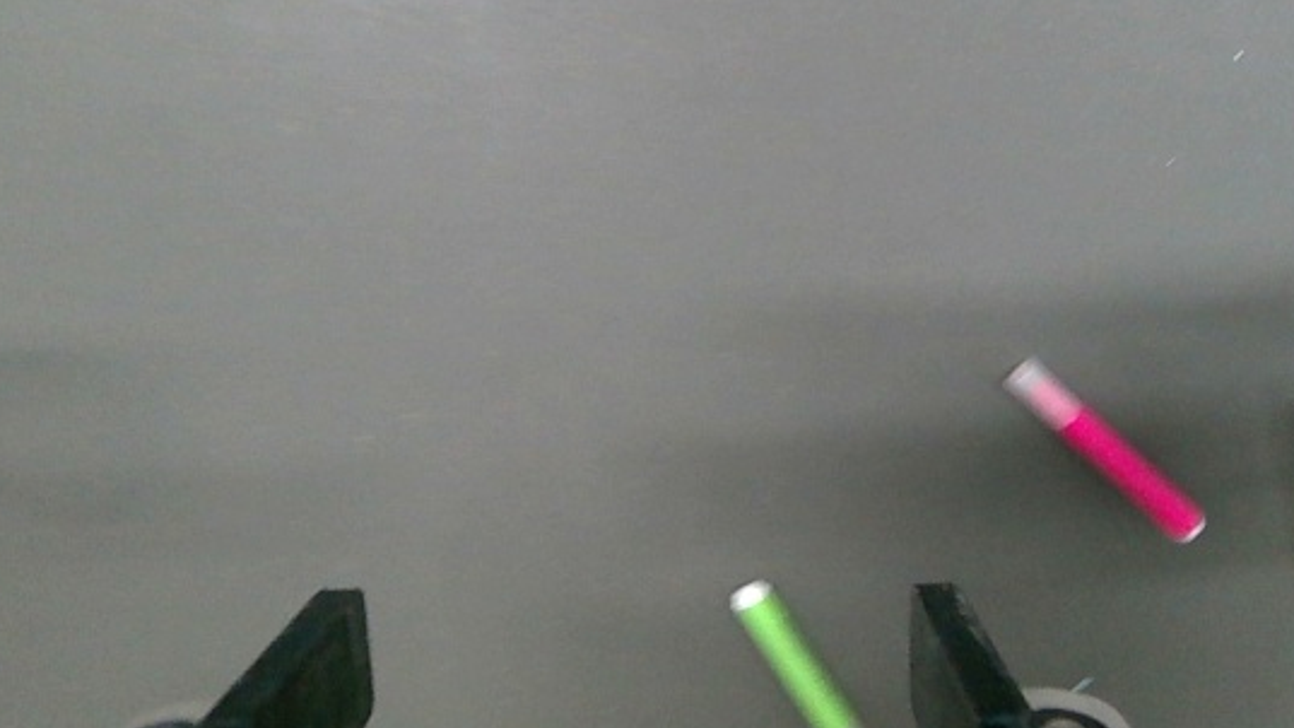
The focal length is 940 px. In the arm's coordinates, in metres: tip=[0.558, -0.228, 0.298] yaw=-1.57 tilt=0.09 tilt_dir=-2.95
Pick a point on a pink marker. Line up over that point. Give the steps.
Pink marker: at (1034, 386)
Where the gripper would land: (670, 316)
Offset right in the picture ≈ 0.182 m
Offset up in the picture ≈ -0.039 m
Picture right, in the arm's axes = (cos(yaw), sin(yaw)) = (cos(-1.57), sin(-1.57)) = (0.001, -1.000)
Picture up, in the arm's axes = (-sin(yaw), cos(yaw)) = (1.000, 0.001)
Move = offset right × picture right + offset up × picture up = 0.182 × (0.001, -1.000) + (-0.039) × (1.000, 0.001) = (-0.039, -0.182) m
Target = tip + move = (0.558, -0.228) + (-0.039, -0.182) = (0.519, -0.410) m
Length of the move = √((-0.039)² + (-0.182)²) = 0.186 m
Already lined up (within 0.02 m)? 0.186 ≥ 0.02, so no
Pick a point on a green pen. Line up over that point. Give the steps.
Green pen: at (760, 611)
Where the gripper would land: (670, 316)
Offset right in the picture ≈ 0.043 m
Offset up in the picture ≈ -0.154 m
Picture right, in the arm's axes = (cos(yaw), sin(yaw)) = (cos(-1.57), sin(-1.57)) = (0.001, -1.000)
Picture up, in the arm's axes = (-sin(yaw), cos(yaw)) = (1.000, 0.001)
Move = offset right × picture right + offset up × picture up = 0.043 × (0.001, -1.000) + (-0.154) × (1.000, 0.001) = (-0.154, -0.043) m
Target = tip + move = (0.558, -0.228) + (-0.154, -0.043) = (0.404, -0.271) m
Length of the move = √((-0.154)² + (-0.043)²) = 0.160 m
Already lined up (within 0.02 m)? 0.160 ≥ 0.02, so no
